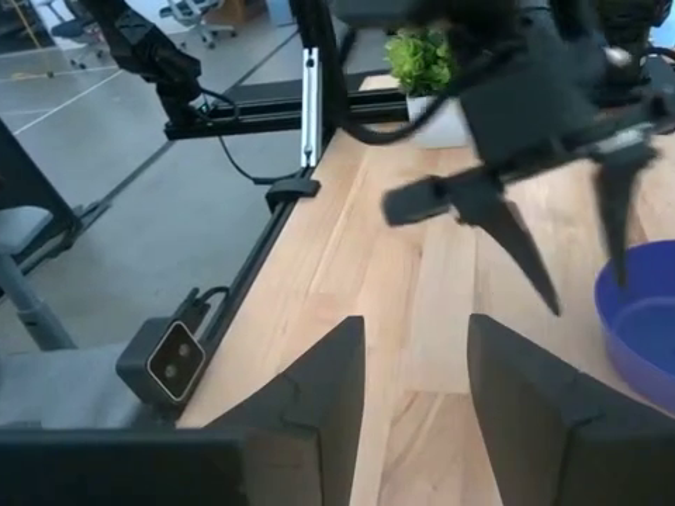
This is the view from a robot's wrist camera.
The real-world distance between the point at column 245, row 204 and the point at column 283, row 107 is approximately 5 ft.
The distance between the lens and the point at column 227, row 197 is 7 ft.
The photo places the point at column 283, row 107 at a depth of 2 ft.
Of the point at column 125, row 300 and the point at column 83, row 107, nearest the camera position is the point at column 125, row 300.
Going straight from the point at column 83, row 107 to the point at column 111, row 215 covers 7 ft.
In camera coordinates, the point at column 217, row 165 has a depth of 8 ft.
